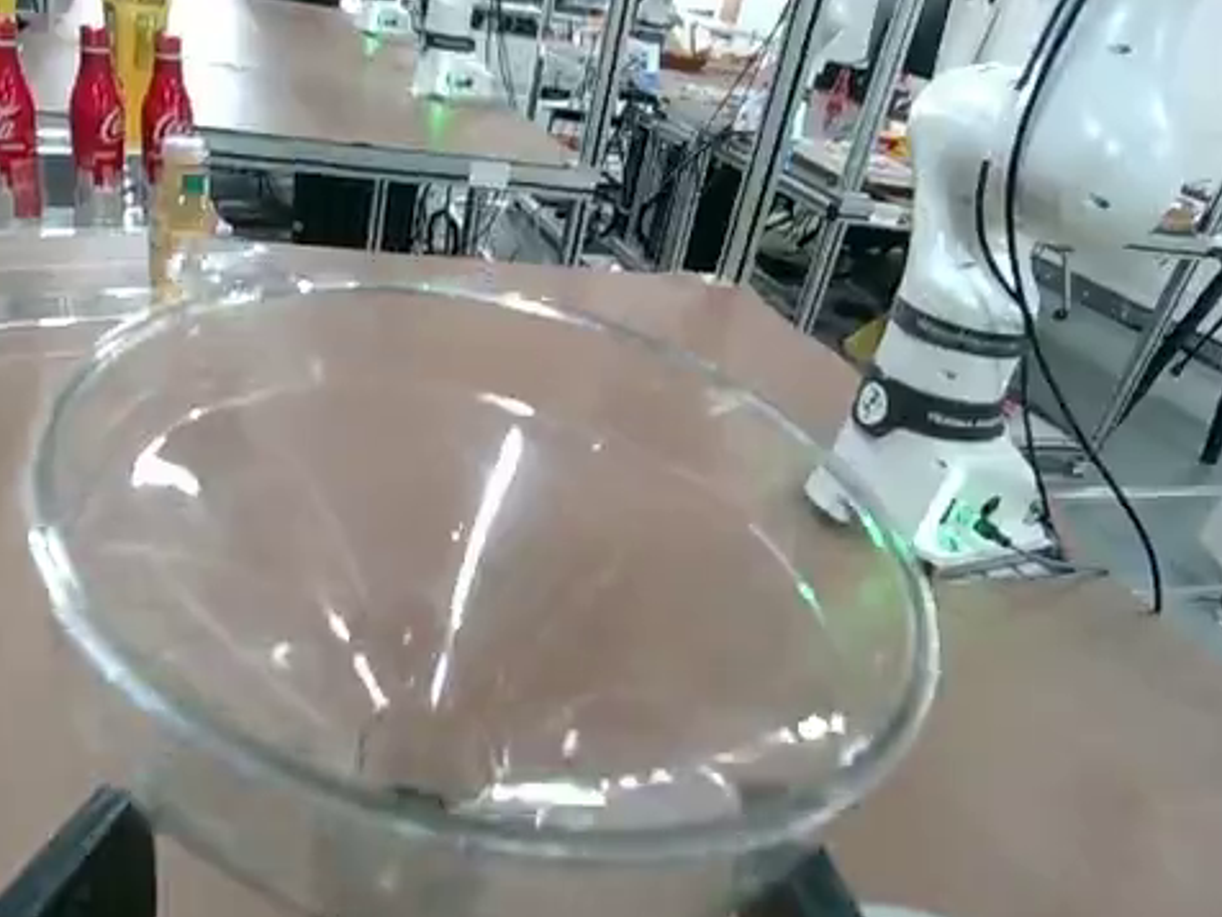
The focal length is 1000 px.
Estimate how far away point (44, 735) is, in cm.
54.0
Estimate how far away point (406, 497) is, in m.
0.181
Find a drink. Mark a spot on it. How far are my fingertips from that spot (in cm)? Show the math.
Where the fingertips would meet: at (452, 802), depth ≈ 15.6 cm
Drink: at (6, 98), depth ≈ 90.6 cm
Ahead = object depth - fingertip depth = 90.6 - 15.6 = 75.0 cm
Right of the fingertips ≈ -44.9 cm
Down from the fingertips ≈ -39.9 cm
Distance = sqrt(ahead^2 + right^2 + down^2) = sqrt(75.0^2 + (-44.9)^2 + (-39.9)^2) = 96.1 cm
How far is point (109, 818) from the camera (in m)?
0.128
